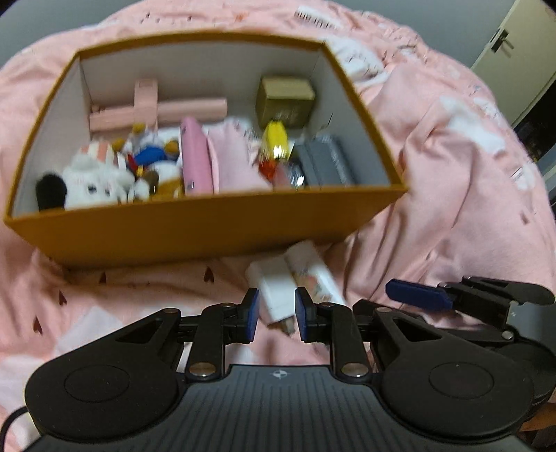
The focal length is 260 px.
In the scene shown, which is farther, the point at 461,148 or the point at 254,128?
the point at 254,128

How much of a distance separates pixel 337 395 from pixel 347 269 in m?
0.21

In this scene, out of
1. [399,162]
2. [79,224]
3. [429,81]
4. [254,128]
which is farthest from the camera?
[429,81]

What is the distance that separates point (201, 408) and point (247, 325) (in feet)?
0.16

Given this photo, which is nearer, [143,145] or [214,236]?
[214,236]

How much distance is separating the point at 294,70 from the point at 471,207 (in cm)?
26.2

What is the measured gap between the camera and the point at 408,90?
30.0 centimetres

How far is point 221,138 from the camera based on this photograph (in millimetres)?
208

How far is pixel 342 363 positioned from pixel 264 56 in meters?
0.32

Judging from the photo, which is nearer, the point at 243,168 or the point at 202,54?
the point at 243,168

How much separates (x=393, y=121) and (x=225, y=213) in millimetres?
236

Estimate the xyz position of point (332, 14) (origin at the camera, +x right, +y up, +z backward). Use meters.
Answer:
(0.159, 0.653, -0.561)

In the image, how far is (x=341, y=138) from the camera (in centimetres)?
26.2

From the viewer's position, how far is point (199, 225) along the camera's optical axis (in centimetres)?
16.3

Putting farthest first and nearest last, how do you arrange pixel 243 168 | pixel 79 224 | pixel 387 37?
pixel 387 37 > pixel 243 168 > pixel 79 224

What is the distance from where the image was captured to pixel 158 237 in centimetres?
16.5

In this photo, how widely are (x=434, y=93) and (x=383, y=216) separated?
383 millimetres

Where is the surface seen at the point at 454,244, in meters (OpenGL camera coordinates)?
(0.149, -0.011, -0.185)

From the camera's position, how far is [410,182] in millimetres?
225

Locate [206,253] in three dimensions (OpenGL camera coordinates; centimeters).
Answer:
(-6.3, -1.9, -21.7)

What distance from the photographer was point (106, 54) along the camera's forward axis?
0.18 meters

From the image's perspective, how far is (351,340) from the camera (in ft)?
0.24

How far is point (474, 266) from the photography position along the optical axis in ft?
0.54
